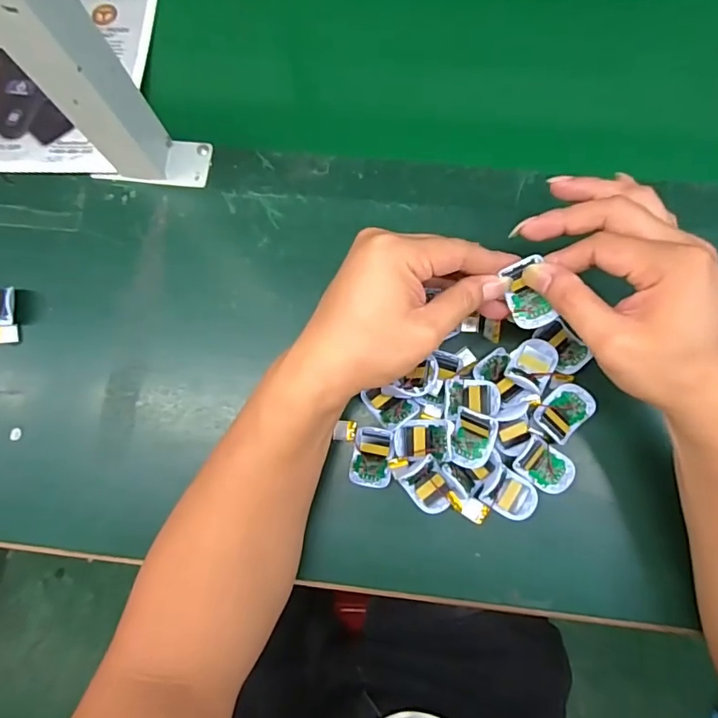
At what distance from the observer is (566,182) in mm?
323

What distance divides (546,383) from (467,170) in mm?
182

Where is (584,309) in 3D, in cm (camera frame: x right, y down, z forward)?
(12.7, -2.8, 28.9)

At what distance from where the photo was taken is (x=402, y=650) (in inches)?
19.27

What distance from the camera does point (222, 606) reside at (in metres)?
0.310

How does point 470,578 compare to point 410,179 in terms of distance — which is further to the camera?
point 410,179

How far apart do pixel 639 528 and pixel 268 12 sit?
23.84 inches

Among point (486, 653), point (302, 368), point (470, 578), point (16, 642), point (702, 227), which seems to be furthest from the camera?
point (16, 642)

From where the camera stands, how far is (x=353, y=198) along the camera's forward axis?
0.415 m

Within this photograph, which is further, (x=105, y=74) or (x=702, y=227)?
(x=702, y=227)

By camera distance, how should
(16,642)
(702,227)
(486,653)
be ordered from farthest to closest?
(16,642) > (486,653) > (702,227)

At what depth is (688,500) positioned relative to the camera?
32.4 cm

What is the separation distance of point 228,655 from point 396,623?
23.2 centimetres

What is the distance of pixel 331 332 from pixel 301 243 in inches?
5.83

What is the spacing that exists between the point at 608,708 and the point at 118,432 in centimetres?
118.2

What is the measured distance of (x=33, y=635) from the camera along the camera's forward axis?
3.634 feet

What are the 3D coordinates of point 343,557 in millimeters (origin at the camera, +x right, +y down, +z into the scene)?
(-12, 150, 386)

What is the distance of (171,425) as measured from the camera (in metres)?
0.394

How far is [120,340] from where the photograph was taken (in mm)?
408

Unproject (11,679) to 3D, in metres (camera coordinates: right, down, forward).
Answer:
(-0.749, 0.691, 1.105)

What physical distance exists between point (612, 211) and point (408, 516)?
0.822ft

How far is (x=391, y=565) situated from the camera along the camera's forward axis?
383 millimetres

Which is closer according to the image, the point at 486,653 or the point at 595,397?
the point at 595,397
